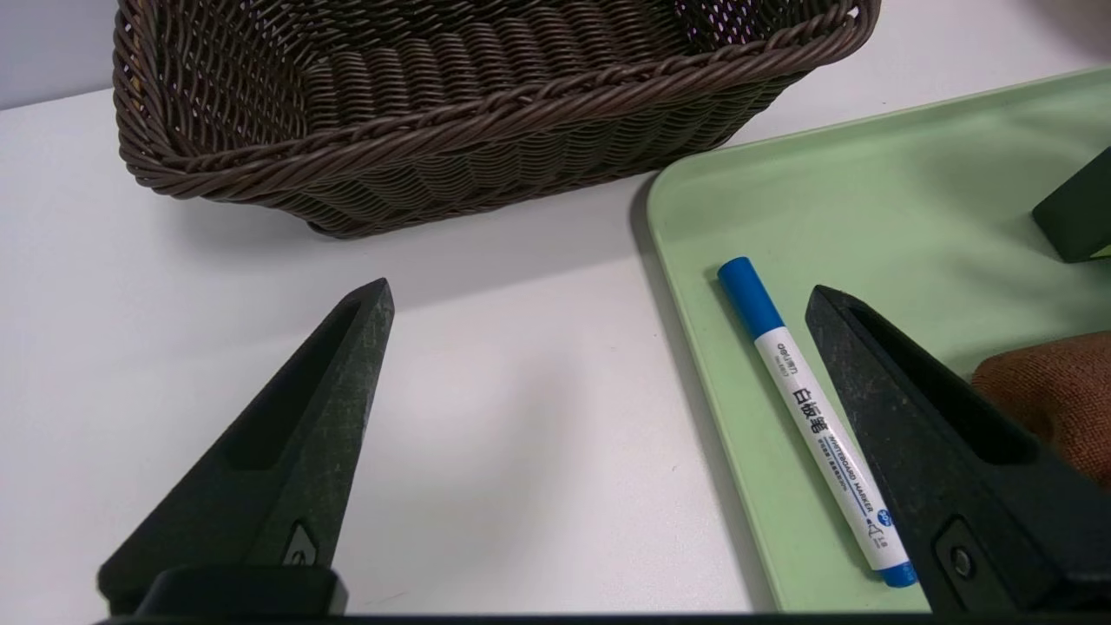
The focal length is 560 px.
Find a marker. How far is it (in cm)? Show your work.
Pixel: (808, 416)
Edges: (733, 258), (906, 587)
Span in pixels = sqrt((906 - 733)**2 + (587 - 258)**2) = 372 px
Physical span ~ 14.5 cm
Distance from the camera = focal length * physical span / span in pixels = 560 * 14.5 / 372 = 21.8 cm
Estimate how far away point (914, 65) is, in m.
0.324
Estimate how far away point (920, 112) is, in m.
0.298
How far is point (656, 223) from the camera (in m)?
0.283
